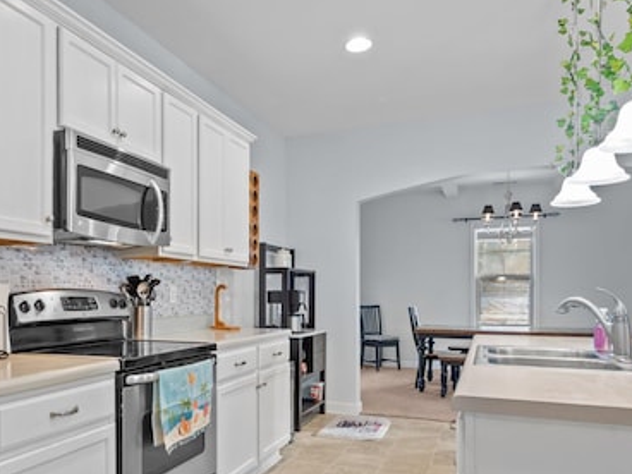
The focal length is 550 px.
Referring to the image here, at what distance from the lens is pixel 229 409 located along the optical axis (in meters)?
2.85

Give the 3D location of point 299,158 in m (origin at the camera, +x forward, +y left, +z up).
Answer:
(5.53, 0.19, 0.76)

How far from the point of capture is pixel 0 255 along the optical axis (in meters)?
2.17

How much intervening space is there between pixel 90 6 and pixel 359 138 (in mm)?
2986

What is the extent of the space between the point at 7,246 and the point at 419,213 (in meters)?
7.15

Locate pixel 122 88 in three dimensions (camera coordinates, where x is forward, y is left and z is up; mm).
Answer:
(2605, 937, 712)

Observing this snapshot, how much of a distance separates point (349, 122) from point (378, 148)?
1.20ft

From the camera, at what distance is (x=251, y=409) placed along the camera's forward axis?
3123 millimetres

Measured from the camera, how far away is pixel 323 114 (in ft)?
16.3

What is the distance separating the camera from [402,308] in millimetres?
8727

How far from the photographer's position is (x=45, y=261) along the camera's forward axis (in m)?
2.42

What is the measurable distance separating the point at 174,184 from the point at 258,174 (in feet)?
5.88

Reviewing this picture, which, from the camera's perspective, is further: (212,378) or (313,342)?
(313,342)

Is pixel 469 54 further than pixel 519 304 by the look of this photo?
No

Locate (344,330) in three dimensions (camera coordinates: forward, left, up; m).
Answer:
(5.22, -0.25, -0.90)

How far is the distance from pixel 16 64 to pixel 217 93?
2.36 metres

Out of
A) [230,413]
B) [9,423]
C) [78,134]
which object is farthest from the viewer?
[230,413]

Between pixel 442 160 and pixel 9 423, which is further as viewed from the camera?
pixel 442 160

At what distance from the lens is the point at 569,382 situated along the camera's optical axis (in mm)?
1618

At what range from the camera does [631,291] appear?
7689 mm

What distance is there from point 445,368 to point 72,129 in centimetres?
514

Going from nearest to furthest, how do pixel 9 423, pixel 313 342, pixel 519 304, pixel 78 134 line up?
pixel 9 423 < pixel 78 134 < pixel 313 342 < pixel 519 304

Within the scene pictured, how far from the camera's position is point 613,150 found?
2.18 m
